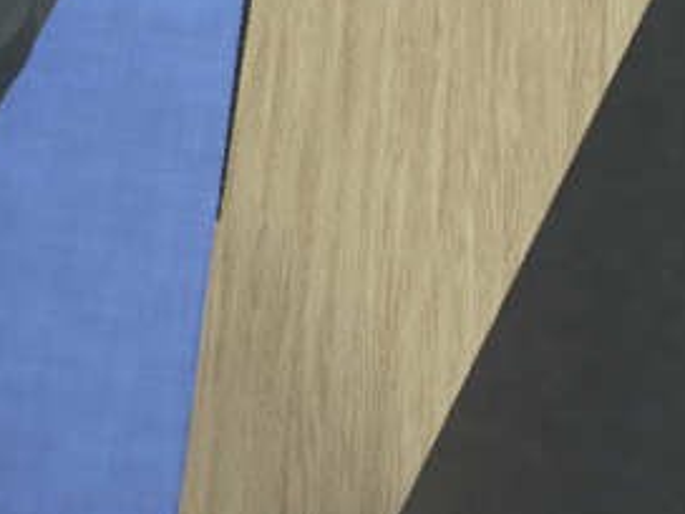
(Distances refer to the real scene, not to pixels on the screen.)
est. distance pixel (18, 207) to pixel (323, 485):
90.8cm
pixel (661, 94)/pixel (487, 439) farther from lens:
pixel (487, 439)
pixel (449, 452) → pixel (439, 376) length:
29.8cm
